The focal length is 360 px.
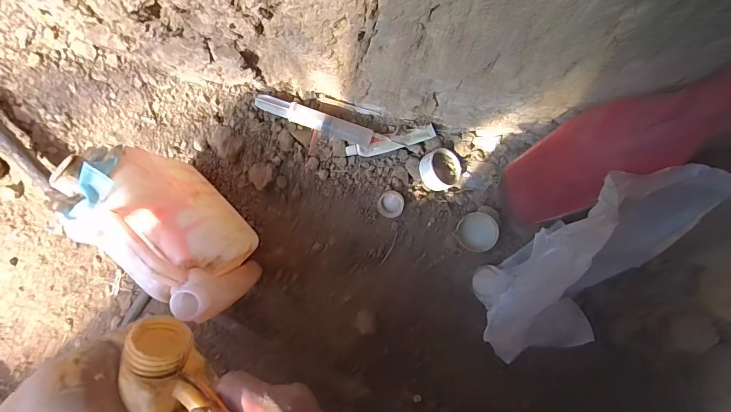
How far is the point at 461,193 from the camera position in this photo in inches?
17.73

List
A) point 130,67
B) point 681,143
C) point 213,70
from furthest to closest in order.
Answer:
1. point 130,67
2. point 213,70
3. point 681,143

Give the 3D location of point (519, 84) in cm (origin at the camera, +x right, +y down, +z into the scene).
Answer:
(13.5, -10.7, 32.1)

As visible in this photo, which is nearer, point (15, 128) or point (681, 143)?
point (681, 143)

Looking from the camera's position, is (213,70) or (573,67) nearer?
(573,67)

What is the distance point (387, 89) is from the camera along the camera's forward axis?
35.7cm

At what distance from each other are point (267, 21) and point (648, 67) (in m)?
0.277

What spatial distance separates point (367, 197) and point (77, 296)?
389mm

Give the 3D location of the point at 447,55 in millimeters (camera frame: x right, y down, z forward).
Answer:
(65, -119, 289)

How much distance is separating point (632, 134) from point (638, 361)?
33.0 cm

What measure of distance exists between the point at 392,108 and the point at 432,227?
152mm

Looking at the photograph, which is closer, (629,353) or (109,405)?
(109,405)

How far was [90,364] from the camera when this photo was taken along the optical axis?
23.7 cm

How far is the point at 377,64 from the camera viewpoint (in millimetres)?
318

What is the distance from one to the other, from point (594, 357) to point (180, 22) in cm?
57.0

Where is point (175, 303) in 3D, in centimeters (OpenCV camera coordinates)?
(-14.5, 7.4, 27.8)

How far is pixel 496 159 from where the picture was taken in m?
0.458

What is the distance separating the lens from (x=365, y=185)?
0.443 meters

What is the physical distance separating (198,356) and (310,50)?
25.5 centimetres

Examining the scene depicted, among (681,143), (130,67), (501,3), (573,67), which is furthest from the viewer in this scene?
(130,67)

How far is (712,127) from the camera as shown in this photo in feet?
0.764

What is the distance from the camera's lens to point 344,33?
28.0 centimetres

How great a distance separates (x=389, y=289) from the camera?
1.528 ft
